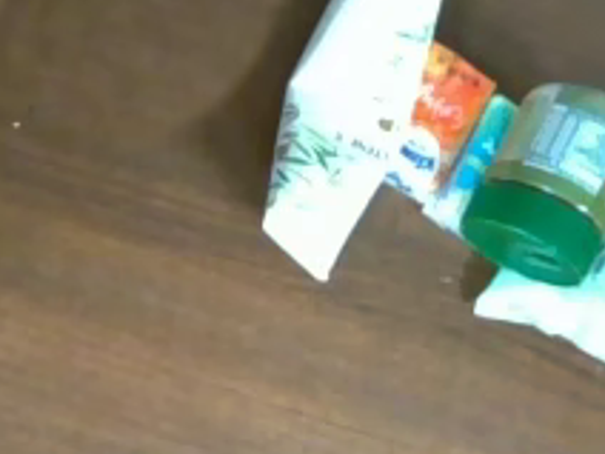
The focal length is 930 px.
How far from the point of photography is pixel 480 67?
543 mm

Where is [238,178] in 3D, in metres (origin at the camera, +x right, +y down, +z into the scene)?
(-0.035, -0.026, 0.490)

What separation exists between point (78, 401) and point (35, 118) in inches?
5.67

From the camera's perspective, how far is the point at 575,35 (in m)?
0.56

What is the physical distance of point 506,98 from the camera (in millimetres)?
546

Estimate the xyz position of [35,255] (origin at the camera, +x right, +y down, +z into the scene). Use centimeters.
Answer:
(-13.4, 1.4, 45.4)

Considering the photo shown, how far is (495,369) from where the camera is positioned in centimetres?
52.2

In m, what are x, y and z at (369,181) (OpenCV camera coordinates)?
(0.032, -0.023, 0.472)

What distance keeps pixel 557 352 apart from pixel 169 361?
220 millimetres

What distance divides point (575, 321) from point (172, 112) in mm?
238

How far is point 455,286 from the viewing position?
0.52 meters

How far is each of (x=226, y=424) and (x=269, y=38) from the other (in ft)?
0.68

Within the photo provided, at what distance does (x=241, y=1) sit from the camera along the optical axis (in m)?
0.50

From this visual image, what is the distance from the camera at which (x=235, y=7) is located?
503 mm

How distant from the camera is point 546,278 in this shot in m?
0.47

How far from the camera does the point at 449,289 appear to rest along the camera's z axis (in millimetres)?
519

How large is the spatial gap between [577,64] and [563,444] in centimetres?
21.9
